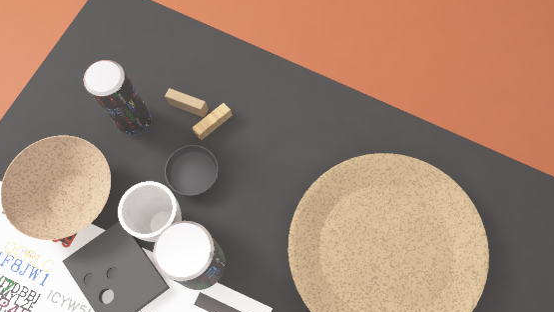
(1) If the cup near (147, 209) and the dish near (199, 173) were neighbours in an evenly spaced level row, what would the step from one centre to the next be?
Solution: 8.6 centimetres
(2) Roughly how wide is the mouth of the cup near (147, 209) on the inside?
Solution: 6.5 centimetres
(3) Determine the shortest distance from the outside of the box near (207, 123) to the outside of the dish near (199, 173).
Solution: 1.6 centimetres
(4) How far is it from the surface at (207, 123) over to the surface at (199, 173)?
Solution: 7.6 centimetres
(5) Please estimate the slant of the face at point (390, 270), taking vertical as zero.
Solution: 90°
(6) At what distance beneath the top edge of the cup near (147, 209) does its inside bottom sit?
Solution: 8.4 centimetres
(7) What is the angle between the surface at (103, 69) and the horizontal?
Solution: 0°
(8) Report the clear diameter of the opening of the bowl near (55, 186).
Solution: 14.9 centimetres
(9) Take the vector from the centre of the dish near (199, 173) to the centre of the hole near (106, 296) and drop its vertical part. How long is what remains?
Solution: 20.9 centimetres
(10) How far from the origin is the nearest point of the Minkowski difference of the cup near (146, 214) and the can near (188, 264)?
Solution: 0.5 centimetres
